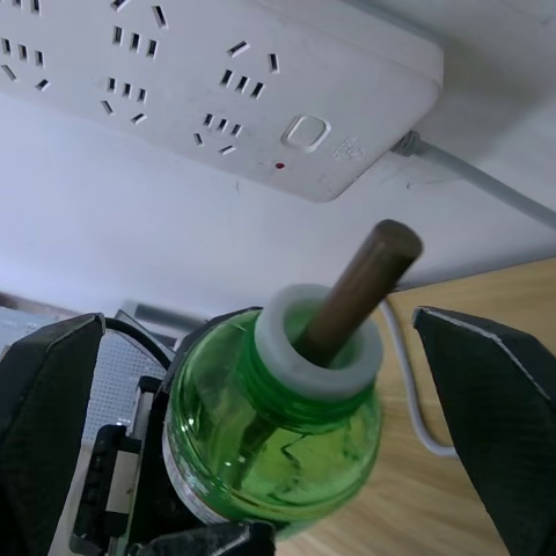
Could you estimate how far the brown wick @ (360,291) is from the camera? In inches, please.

About 2.7 in.

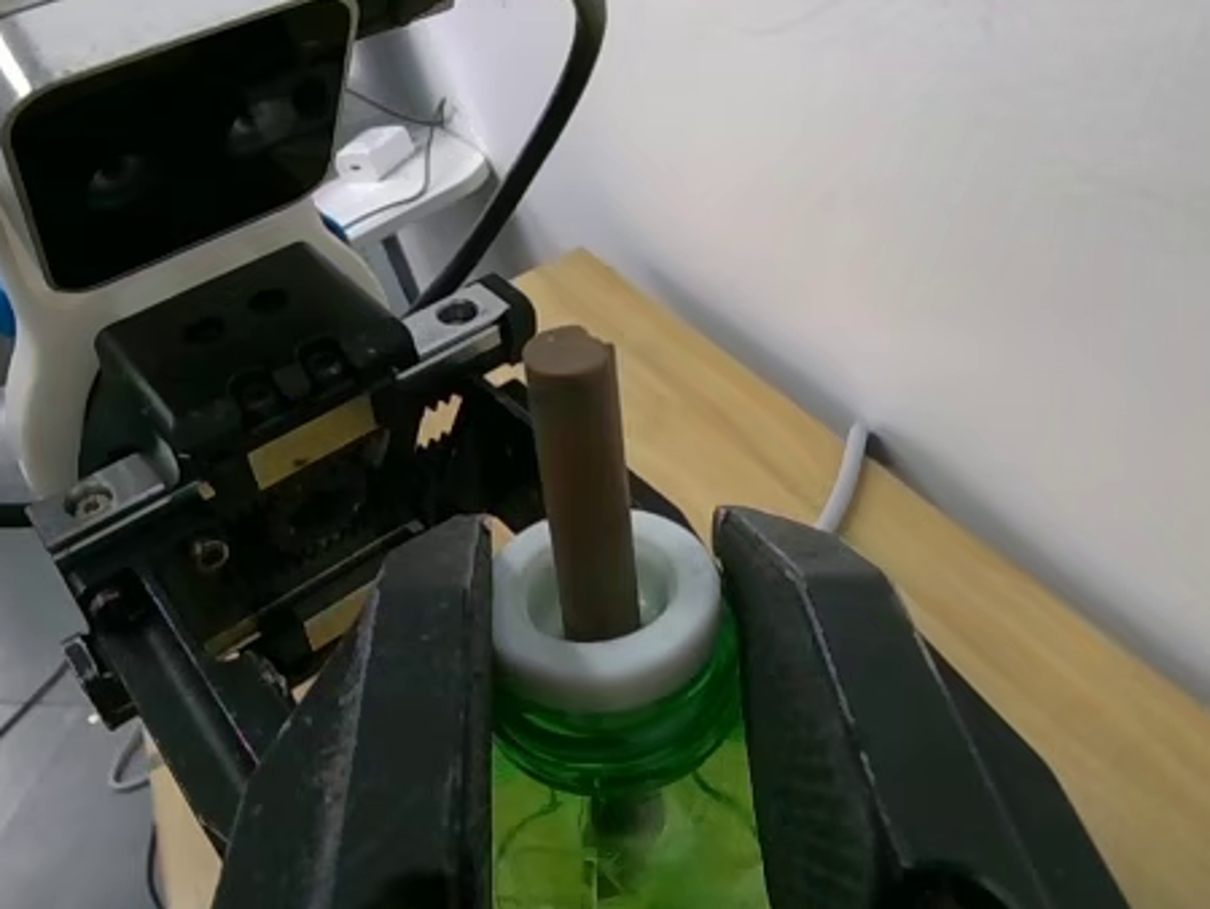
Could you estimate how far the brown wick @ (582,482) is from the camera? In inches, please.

About 3.3 in.

